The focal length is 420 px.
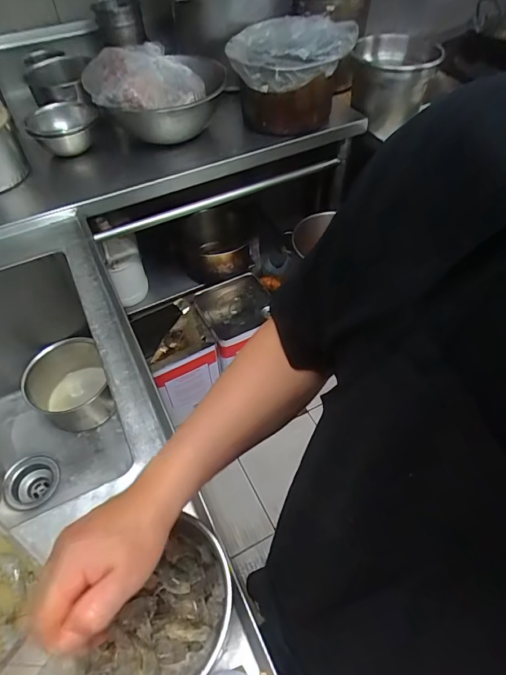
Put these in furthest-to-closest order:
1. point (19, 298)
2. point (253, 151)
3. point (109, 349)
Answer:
point (253, 151), point (19, 298), point (109, 349)

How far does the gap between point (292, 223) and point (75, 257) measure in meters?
1.446

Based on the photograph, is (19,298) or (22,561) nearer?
(22,561)

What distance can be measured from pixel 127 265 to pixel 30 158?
1.230ft

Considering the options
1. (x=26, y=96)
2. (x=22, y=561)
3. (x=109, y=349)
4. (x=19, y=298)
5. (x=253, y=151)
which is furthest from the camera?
(x=26, y=96)

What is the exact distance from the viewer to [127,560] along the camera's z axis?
0.296 m

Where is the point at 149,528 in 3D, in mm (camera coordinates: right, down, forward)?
(-78, 143, 314)

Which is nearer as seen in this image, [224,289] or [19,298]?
[19,298]

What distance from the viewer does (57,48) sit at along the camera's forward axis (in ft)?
4.189

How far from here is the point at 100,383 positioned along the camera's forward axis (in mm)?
1058

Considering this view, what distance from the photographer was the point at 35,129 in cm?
96.8

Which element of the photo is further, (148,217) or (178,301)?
(178,301)

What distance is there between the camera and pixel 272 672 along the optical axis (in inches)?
16.22

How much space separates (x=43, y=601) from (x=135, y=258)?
1.130m

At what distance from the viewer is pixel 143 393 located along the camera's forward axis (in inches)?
24.35

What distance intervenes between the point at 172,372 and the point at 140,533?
37.21 inches

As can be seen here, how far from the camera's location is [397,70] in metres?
1.059

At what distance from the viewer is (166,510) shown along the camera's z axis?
32.9cm

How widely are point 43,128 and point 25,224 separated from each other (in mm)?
278

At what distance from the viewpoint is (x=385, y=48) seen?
1120 millimetres

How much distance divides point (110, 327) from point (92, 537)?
0.448 meters

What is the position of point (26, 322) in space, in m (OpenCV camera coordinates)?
(-0.539, -0.035, 0.996)

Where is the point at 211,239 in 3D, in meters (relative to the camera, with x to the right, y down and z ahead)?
(-0.155, -0.368, 1.572)
